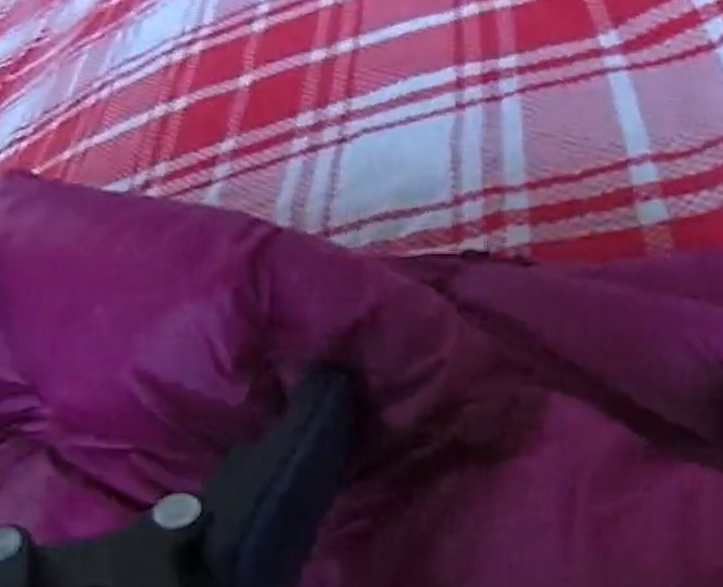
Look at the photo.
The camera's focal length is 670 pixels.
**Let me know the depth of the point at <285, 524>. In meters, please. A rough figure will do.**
~0.09 meters

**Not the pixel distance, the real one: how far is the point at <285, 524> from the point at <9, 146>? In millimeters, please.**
~411 millimeters

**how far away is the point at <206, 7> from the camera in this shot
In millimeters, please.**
~364 millimeters

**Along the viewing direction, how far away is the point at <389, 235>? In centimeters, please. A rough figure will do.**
~21 centimeters

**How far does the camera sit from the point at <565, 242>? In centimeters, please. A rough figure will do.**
~18 centimeters

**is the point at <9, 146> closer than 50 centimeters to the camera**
Yes

